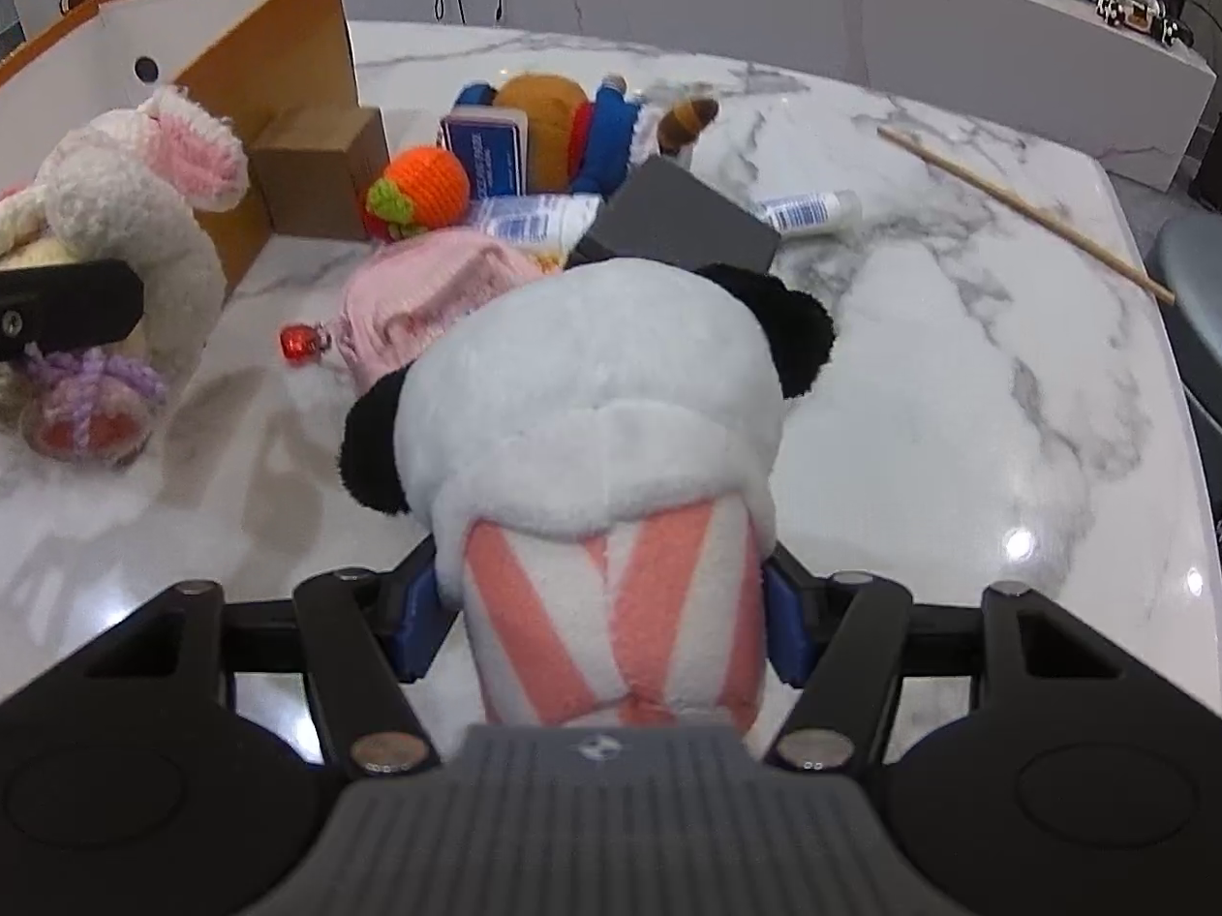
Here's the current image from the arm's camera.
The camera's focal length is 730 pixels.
Is the blue card pack seen at [484, 138] farther from the camera than the wooden stick seen at [1006, 196], or is it the other way around? wooden stick
Please work out how wide the blue card pack seen at [484, 138] is. (in inches) Leave out the unit. 1.4
